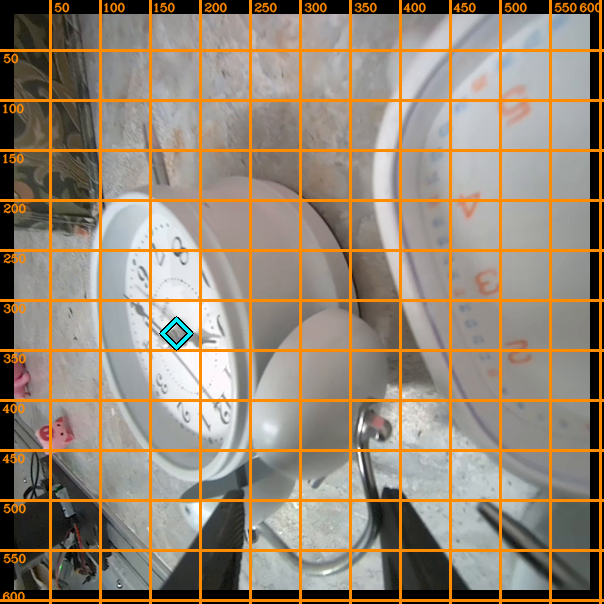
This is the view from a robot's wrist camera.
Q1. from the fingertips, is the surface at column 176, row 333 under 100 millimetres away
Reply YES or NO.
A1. YES

